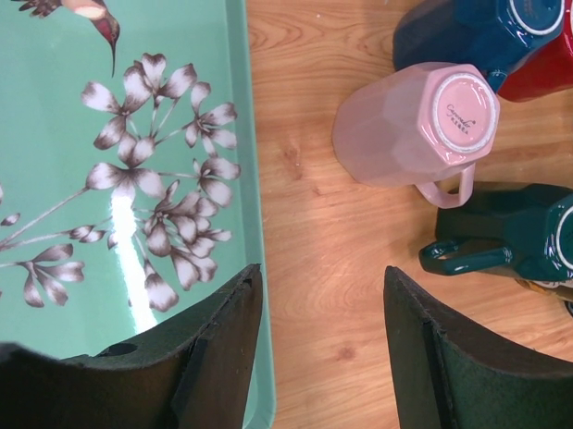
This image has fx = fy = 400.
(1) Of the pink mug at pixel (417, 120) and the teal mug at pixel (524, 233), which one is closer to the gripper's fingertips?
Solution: pink mug
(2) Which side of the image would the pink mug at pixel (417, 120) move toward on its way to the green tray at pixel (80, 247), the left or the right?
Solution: left
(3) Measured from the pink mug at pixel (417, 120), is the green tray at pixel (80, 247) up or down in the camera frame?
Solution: down
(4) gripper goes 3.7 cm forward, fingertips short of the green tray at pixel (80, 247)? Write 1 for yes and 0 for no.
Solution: 1
